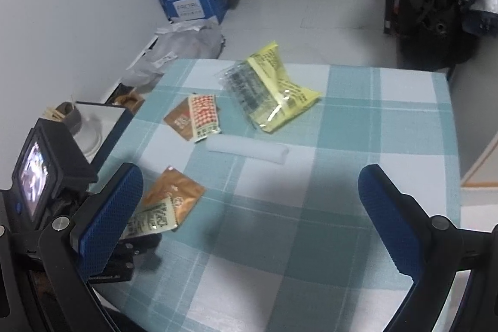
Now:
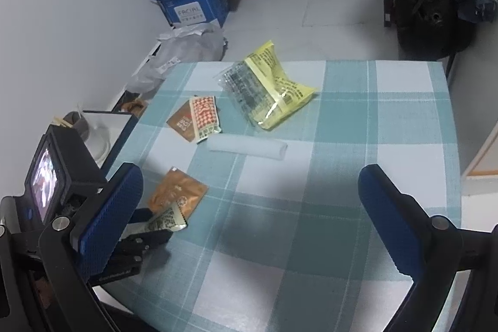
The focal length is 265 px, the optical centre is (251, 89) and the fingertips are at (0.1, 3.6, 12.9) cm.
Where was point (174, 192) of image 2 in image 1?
[170, 192]
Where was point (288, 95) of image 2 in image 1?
[292, 98]
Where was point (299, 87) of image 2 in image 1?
[303, 91]
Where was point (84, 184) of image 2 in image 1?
[76, 179]
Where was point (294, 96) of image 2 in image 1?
[298, 100]
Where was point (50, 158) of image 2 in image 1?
[39, 152]
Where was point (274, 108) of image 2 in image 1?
[277, 110]
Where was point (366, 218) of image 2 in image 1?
[366, 222]
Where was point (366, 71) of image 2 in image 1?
[370, 78]
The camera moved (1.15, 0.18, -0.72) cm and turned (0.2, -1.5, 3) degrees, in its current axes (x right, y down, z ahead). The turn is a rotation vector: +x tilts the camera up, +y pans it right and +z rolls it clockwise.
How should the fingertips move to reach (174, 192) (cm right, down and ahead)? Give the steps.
Match in image 1: (170, 192)
Lens distortion: too large to triangulate
Depth ≈ 27.7 cm
Right of the camera ≈ -8.8 cm
Down from the camera ≈ 11.8 cm
Offset = (right, down, depth) − fingertips = (-8.8, 11.8, 27.7) − (0.1, 3.6, 12.9) = (-8.9, 8.2, 14.8) cm
Is that point where the fingertips would close? no
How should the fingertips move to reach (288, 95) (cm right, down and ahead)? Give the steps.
Match in image 1: (292, 98)
Lens distortion: small
Without the rotation = (292, 98) rotated by (-0.2, 1.5, -3) degrees = (300, 97)
Shift in x = 300 − 288 = 12 px
Pixels from centre = 300 − 251 = 49 px
Depth = (focal length × move right − pixels from centre × move ahead) / shift = (265 × 1.15 − 49 × (-0.72)) / 12 = (304.75 − (-35.28)) / 12 = 340.03 / 12 = 28.3 cm
Right of the camera ≈ 4.1 cm
Down from the camera ≈ 0.6 cm
Offset = (right, down, depth) − fingertips = (4.1, 0.6, 28.3) − (0.1, 3.6, 12.9) = (4.0, -3.0, 15.4) cm
Is that point where the fingertips would close? no
